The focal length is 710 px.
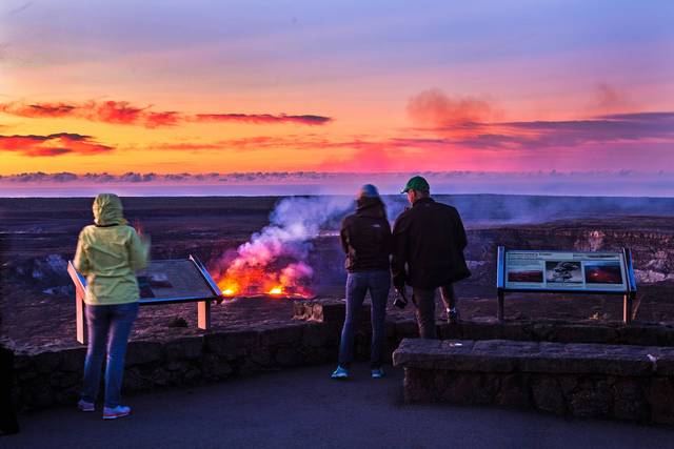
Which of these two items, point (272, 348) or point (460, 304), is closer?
point (272, 348)

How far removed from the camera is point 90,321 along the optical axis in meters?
6.04

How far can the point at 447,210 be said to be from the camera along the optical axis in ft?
23.5

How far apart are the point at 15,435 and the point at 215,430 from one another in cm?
159

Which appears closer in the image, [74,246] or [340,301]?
[340,301]

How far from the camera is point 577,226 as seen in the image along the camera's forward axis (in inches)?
1702

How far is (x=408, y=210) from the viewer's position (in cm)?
716

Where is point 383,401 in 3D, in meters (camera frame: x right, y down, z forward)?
(0.43, 1.62, 6.52)

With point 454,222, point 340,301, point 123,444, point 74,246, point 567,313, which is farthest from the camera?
point 74,246

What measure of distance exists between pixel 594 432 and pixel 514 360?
34.5 inches

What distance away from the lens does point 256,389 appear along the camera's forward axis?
7133 millimetres

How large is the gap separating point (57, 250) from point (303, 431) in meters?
28.3

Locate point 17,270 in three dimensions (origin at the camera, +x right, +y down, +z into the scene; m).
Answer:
(-10.88, 1.58, 24.16)

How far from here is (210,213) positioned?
7312cm

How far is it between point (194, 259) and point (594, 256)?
4686mm

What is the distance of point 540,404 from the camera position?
6152 mm

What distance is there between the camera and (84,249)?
19.5 ft

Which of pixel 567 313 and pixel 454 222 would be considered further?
pixel 567 313

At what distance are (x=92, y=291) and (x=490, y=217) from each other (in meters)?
65.6

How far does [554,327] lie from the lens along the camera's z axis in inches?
318

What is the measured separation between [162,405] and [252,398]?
2.74 feet

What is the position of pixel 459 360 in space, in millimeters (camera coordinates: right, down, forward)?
(1081, 1197, 6258)

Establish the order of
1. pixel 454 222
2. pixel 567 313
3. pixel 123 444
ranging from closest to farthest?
pixel 123 444 → pixel 454 222 → pixel 567 313
